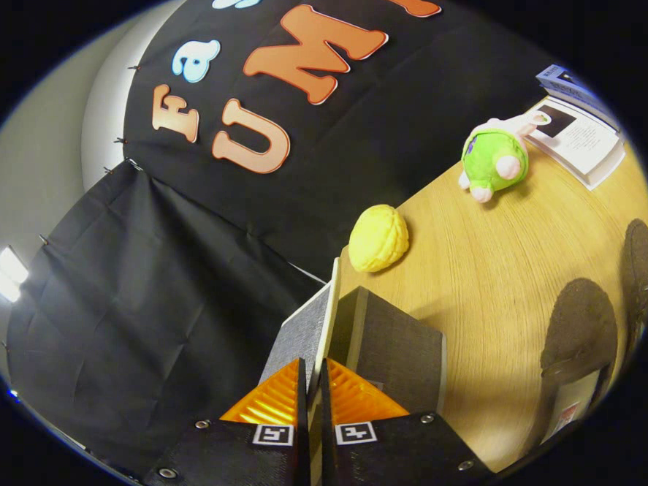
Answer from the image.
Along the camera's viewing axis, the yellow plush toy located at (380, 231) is 472mm out.
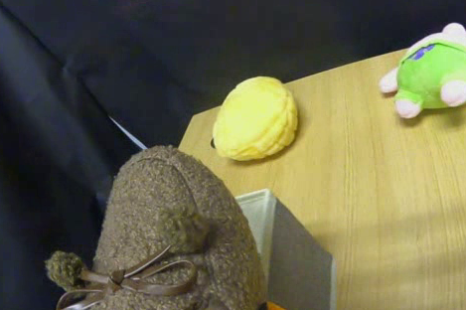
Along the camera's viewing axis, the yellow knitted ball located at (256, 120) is 519mm out.
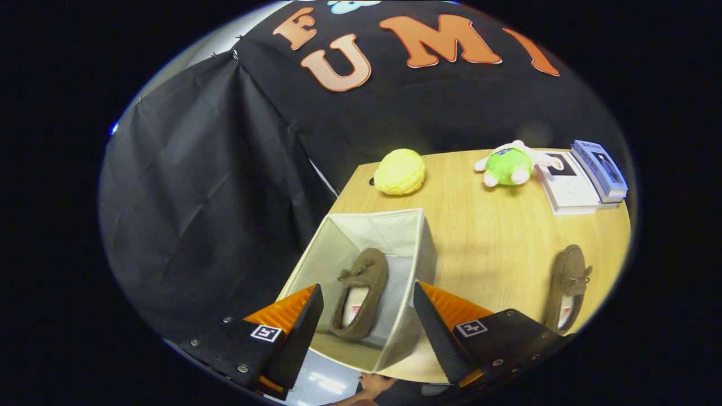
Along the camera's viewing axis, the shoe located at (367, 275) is 338mm out.
